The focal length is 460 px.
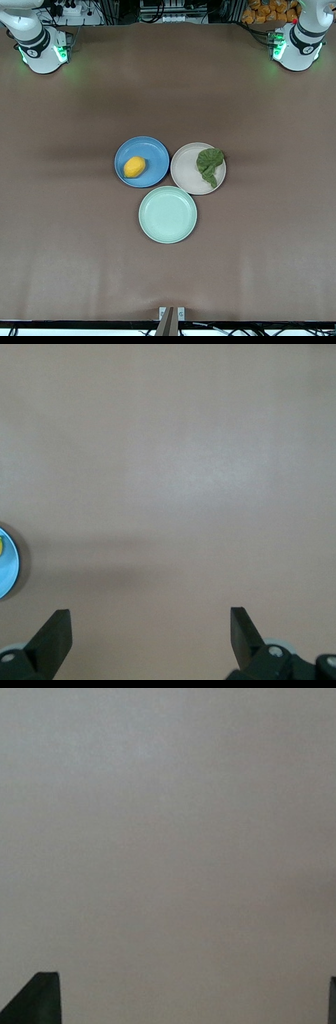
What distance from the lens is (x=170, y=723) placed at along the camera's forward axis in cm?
59.6

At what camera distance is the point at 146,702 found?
59.6 centimetres

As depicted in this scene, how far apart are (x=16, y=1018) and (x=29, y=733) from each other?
559 millimetres

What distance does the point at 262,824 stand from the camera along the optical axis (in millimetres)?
600

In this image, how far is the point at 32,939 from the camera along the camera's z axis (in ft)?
2.264

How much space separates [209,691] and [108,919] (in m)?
0.341

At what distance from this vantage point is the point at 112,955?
2.209 feet

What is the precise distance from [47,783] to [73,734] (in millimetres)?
77

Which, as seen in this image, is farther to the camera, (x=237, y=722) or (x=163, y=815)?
(x=163, y=815)

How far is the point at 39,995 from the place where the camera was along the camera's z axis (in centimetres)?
14.8

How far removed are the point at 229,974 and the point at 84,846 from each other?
0.883 ft

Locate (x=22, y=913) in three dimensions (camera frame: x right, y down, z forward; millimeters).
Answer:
(-204, 81, 685)

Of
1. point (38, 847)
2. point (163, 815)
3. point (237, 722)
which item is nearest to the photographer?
point (237, 722)

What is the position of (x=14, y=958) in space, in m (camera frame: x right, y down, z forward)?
(-0.219, 0.147, 0.701)

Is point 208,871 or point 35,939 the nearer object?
point 208,871

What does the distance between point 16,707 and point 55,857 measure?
20.9cm

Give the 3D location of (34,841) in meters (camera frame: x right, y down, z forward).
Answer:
(-0.183, -0.021, 0.661)

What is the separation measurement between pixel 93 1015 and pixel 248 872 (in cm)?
31.0

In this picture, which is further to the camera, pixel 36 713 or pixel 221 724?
pixel 36 713

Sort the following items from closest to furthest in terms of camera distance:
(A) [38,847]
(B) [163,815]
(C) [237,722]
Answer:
1. (C) [237,722]
2. (B) [163,815]
3. (A) [38,847]

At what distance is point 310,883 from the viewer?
604 mm

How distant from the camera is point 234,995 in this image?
0.653 m

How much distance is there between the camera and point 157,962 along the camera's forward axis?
26.12 inches
